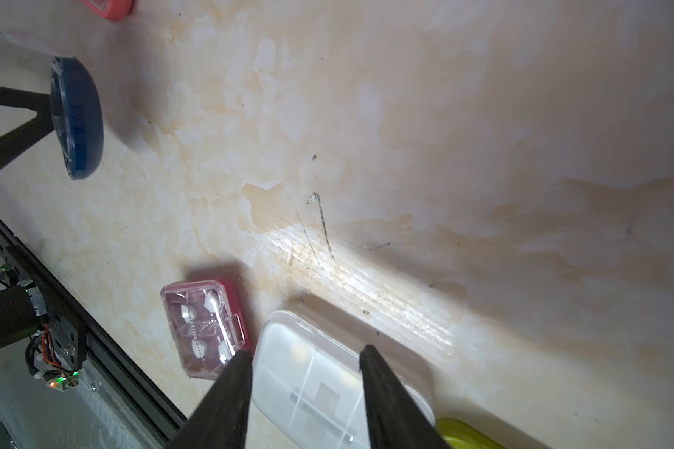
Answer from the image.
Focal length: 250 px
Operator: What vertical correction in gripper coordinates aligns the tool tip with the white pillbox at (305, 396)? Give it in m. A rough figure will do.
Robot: For the arm to point straight at the white pillbox at (305, 396), its up/down shift in the tool frame is 0.06 meters down.
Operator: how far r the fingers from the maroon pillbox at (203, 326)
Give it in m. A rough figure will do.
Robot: The maroon pillbox at (203, 326) lies roughly 0.11 meters from the fingertips.
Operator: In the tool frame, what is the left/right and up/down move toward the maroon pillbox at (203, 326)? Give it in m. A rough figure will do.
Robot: The alignment correction needed for the maroon pillbox at (203, 326) in the gripper frame is 0.07 meters to the left and 0.05 meters down.
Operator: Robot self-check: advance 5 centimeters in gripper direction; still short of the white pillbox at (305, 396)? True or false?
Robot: False.
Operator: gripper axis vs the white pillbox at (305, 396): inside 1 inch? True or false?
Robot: False.
